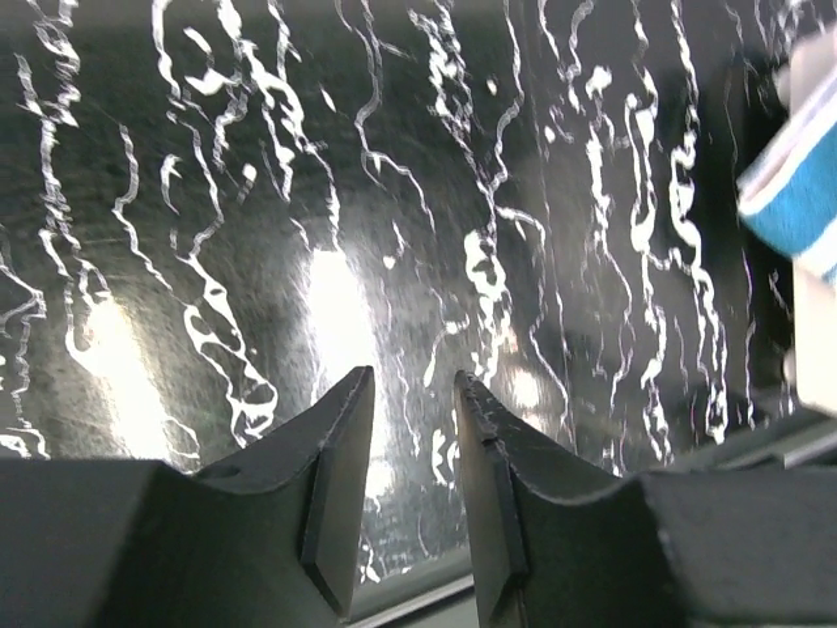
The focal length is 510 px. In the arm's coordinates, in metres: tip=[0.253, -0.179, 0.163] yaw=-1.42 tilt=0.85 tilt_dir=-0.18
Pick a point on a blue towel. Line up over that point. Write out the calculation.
Blue towel: at (789, 189)
Going straight down, the gripper lands at: (321, 332)
Error right in the picture ≈ 0.288 m
Error up in the picture ≈ 0.094 m
Picture right, in the arm's axes = (cos(yaw), sin(yaw)) = (cos(-1.42), sin(-1.42)) = (0.150, -0.989)
Picture up, in the arm's axes = (-sin(yaw), cos(yaw)) = (0.989, 0.150)
Move = error right × picture right + error up × picture up = 0.288 × (0.150, -0.989) + 0.094 × (0.989, 0.150) = (0.136, -0.271) m
Target = tip + move = (0.253, -0.179) + (0.136, -0.271) = (0.389, -0.450) m
Length of the move = √(0.136² + (-0.271)²) = 0.303 m
Lined up before the move (within 0.02 m)? 0.303 ≥ 0.02, so no
